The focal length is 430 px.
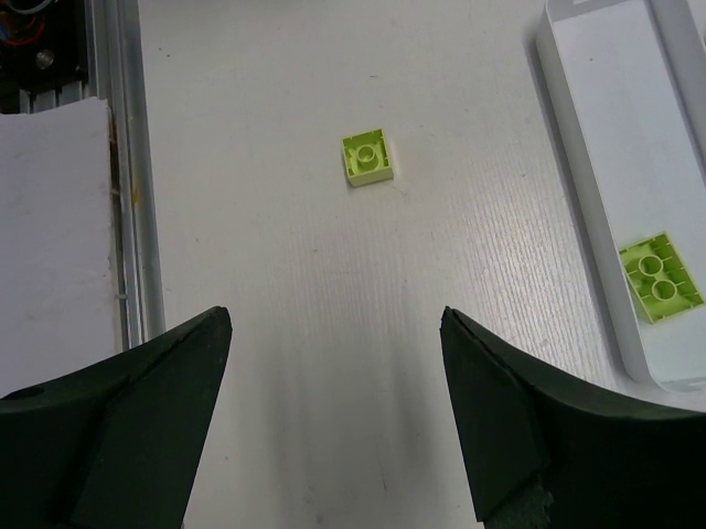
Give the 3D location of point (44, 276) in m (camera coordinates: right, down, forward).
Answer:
(-0.270, 0.004, 0.373)

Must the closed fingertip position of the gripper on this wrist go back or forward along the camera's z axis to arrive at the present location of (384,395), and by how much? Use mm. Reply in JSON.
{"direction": "forward", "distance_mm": 151}

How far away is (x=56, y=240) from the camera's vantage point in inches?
14.82

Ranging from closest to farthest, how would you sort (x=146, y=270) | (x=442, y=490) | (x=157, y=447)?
(x=157, y=447), (x=442, y=490), (x=146, y=270)

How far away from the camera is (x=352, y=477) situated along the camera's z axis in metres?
0.30

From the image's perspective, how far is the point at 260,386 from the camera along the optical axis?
32.1cm

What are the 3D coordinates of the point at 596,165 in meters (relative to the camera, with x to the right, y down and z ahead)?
(0.164, -0.071, 0.290)

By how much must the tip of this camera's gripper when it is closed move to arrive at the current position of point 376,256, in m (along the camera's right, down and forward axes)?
(0.023, -0.027, 0.167)

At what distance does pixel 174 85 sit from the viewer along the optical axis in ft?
1.24

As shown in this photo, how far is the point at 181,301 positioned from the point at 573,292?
0.29 metres

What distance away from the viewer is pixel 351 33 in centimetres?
34.8

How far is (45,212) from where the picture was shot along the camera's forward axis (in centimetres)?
38.4

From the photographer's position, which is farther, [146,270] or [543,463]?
[146,270]

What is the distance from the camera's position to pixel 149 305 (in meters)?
0.36

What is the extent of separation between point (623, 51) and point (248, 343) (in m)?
0.34

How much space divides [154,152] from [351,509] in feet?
1.07

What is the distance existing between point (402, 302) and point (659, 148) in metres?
0.20

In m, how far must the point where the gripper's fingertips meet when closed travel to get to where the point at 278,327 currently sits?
0.18

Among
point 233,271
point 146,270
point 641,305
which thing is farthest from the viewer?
point 146,270

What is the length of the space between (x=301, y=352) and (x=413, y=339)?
8.2 cm

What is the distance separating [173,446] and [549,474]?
0.08 m

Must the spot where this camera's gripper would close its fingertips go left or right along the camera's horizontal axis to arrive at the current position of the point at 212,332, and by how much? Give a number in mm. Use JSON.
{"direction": "left", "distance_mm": 37}

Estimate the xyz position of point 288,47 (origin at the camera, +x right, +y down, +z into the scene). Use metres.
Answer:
(-0.054, -0.187, 0.359)

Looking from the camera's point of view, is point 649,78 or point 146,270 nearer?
point 649,78

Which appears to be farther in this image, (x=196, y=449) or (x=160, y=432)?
(x=196, y=449)

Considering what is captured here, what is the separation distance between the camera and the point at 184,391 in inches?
4.36

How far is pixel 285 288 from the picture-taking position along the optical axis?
32.8 centimetres
